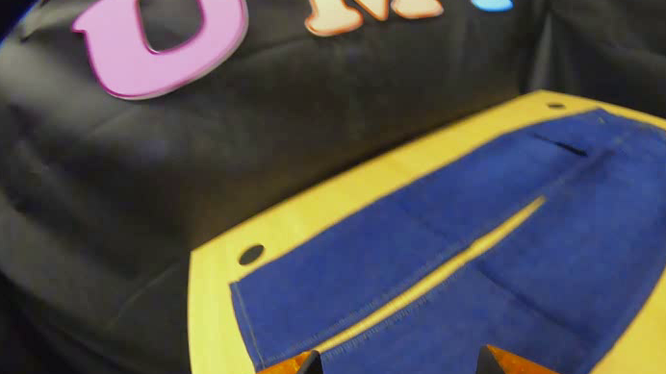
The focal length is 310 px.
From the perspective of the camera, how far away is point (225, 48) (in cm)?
46.3

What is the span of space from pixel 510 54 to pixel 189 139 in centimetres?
76.8

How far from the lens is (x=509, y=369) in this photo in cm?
8.6

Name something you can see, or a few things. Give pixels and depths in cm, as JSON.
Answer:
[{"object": "waist", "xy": [646, 138], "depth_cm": 37.8}, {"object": "cuffs", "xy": [260, 321], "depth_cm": 32.6}, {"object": "blue jeans", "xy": [473, 263], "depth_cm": 29.1}]

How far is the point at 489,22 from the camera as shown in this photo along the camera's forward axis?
23.51 inches

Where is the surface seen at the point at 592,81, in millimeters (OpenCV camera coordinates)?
(735, -410, 630)

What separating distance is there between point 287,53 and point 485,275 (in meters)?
0.520

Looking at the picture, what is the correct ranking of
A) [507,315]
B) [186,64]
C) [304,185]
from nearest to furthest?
1. [507,315]
2. [186,64]
3. [304,185]

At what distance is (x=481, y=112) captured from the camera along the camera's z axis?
687mm

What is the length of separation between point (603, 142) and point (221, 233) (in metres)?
0.779

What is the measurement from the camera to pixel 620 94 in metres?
0.629

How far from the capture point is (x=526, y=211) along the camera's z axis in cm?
33.2

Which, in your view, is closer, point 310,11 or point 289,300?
point 289,300

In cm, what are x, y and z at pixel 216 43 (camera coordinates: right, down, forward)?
(-21.3, -28.4, 45.4)

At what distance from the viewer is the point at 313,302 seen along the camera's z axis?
0.326 meters

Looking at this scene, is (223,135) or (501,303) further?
(223,135)

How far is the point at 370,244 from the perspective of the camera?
0.388m

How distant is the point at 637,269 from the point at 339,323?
32.1 centimetres
